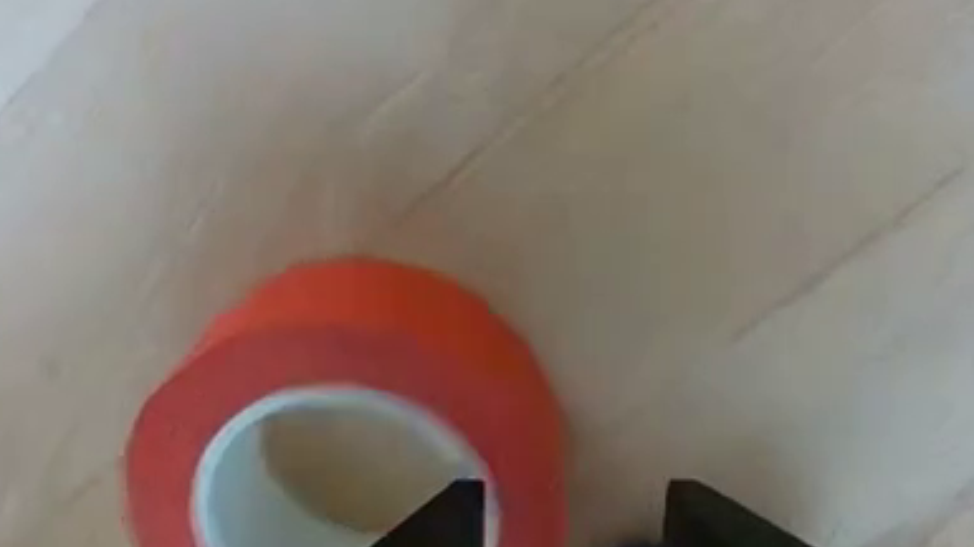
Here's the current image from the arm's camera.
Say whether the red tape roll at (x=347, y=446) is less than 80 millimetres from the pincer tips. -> Yes
